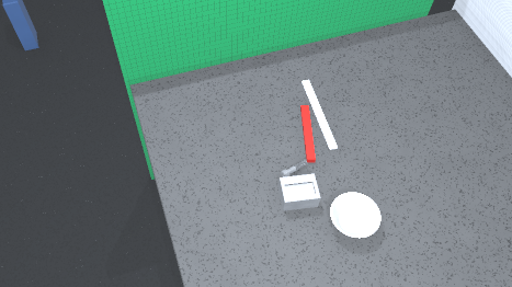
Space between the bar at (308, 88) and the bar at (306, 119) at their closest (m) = 0.010
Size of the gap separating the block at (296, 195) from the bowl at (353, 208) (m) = 0.024
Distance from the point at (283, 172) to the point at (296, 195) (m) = 0.069
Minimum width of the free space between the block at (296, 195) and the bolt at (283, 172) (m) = 0.013
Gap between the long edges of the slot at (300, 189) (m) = 0.029
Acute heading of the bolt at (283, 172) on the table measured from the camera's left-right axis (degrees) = 36
